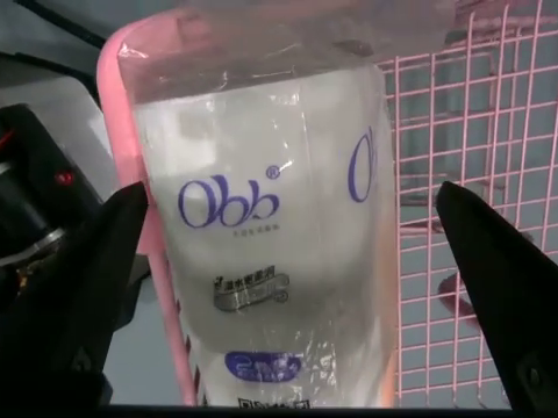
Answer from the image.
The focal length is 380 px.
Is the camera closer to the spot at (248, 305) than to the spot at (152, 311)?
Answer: yes
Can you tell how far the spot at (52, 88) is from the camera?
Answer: 22.8 in
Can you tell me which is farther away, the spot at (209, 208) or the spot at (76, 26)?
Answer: the spot at (76, 26)
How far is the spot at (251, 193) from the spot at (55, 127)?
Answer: 24.5 in
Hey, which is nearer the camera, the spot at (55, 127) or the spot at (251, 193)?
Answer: the spot at (251, 193)
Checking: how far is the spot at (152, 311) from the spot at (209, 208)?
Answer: 35.2 in
